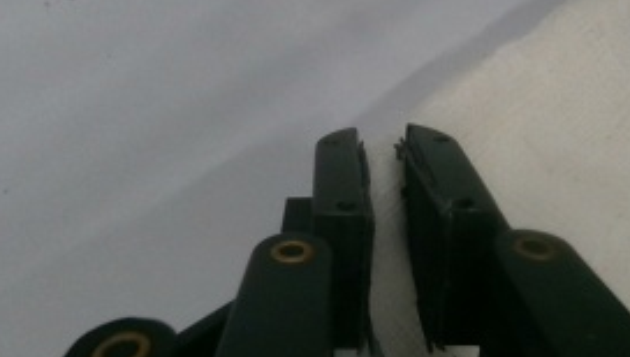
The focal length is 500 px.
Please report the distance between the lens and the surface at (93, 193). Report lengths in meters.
0.112

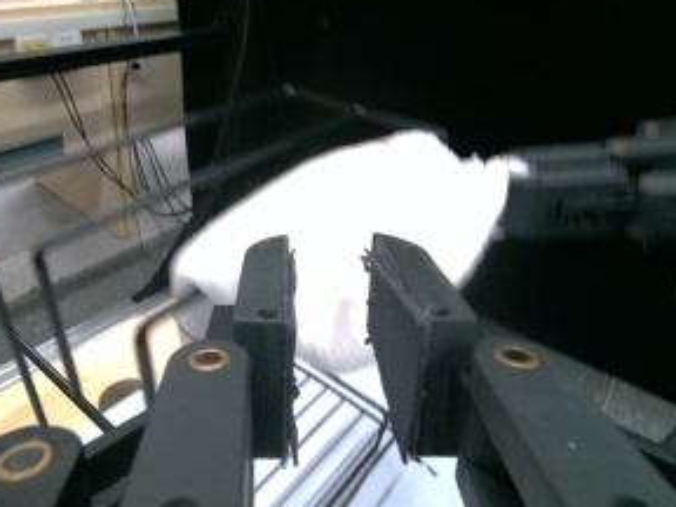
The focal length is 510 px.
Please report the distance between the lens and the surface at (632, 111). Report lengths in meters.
0.978

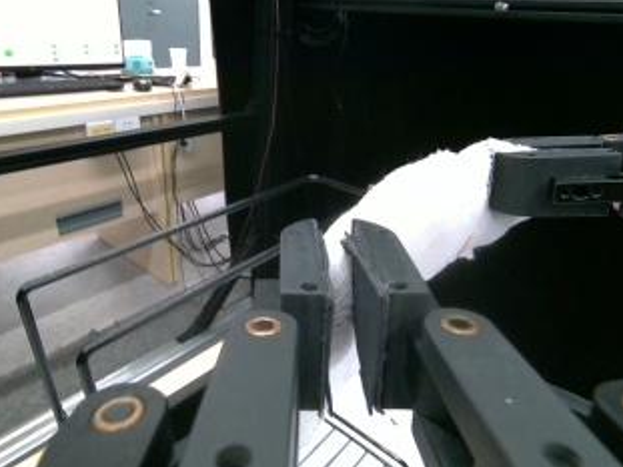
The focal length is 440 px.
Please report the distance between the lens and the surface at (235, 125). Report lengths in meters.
1.254

